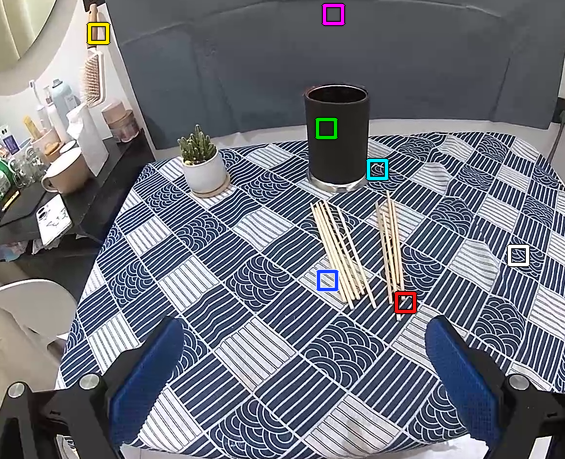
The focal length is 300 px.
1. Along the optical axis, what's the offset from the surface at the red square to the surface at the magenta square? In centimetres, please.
about 14.6 cm
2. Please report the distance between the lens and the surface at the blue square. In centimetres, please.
about 39.1 cm
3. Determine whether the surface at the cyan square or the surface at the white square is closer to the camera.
the surface at the white square
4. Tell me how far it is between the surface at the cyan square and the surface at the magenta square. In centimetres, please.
about 34.2 cm
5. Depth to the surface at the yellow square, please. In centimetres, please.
about 49.6 cm
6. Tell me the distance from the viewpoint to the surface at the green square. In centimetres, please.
about 44.1 cm
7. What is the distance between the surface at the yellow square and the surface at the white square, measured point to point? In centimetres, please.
about 96.4 cm
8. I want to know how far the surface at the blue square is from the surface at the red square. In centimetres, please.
about 10.7 cm
